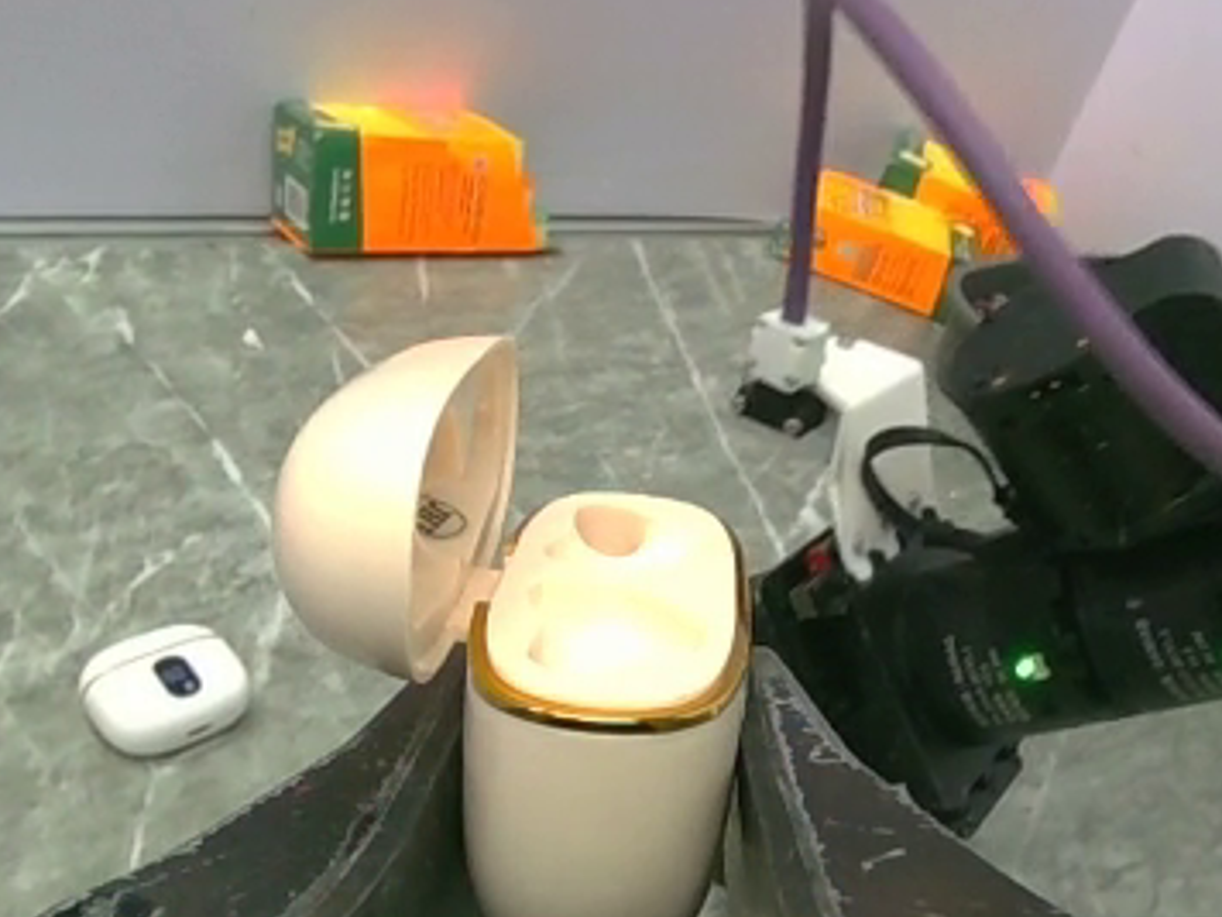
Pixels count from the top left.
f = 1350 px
Q1. Planning a pinch grasp: is the white charging case at 173,688 narrower than the 0.03m finger gap?
A: Yes B: No
A1. B

Q2. camera to the white charging case at 173,688 distance pls
A: 0.315m B: 0.460m
A2. B

